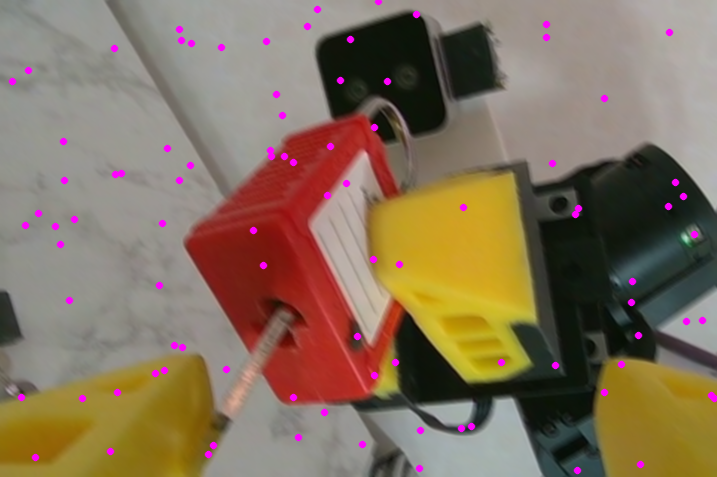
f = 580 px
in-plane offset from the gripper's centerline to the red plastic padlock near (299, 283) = left by 1.7 cm, up by 1.7 cm
